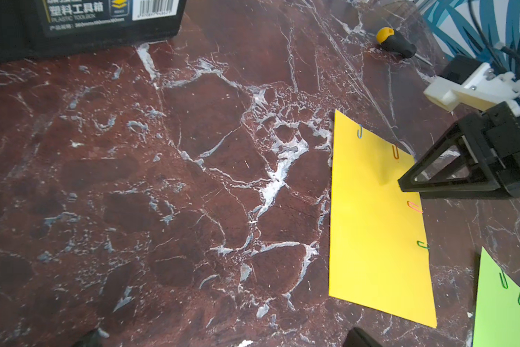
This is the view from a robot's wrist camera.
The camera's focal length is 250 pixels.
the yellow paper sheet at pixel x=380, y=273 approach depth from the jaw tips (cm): 13.8
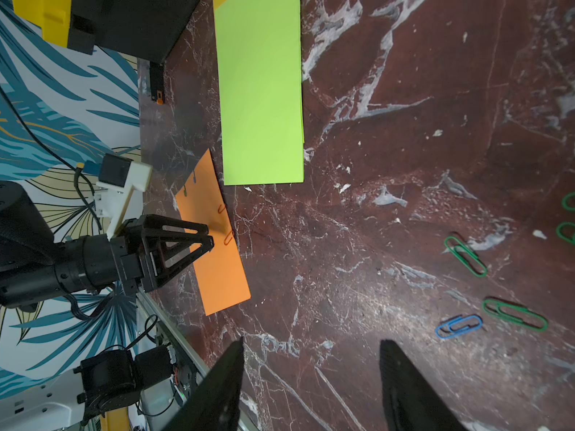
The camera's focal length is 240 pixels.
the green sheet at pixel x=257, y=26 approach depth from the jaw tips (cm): 26.0
